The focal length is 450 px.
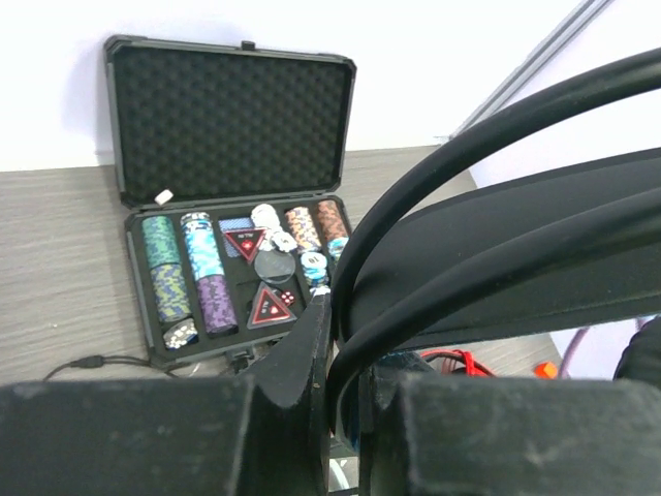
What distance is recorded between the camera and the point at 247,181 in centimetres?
68.5

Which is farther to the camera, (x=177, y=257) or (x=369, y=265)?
(x=177, y=257)

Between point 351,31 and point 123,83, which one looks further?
point 351,31

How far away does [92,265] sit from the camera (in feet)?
2.00

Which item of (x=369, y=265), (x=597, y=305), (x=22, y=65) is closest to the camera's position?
(x=597, y=305)

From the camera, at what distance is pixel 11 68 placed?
52.4 cm

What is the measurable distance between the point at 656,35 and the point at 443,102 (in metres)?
0.36

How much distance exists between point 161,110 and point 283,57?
177 millimetres

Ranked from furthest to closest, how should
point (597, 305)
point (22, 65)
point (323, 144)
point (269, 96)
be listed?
point (323, 144)
point (269, 96)
point (22, 65)
point (597, 305)

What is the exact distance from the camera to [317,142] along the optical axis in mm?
714

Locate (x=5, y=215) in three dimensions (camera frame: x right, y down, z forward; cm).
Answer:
(-42.2, -4.2, 59.4)

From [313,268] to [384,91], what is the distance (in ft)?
1.19

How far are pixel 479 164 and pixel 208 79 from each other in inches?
25.74

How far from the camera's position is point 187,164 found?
63.1 centimetres

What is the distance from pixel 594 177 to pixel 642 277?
0.080 feet

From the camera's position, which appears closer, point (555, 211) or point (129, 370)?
point (555, 211)

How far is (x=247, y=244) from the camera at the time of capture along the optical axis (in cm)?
64.7

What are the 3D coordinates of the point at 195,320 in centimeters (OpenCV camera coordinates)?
(-17.1, 9.3, 57.5)

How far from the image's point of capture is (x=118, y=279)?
61.3cm

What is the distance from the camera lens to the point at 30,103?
22.57 inches

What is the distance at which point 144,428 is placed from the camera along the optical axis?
0.03m

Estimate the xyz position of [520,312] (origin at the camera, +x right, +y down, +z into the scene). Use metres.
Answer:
(0.034, 0.011, 0.077)
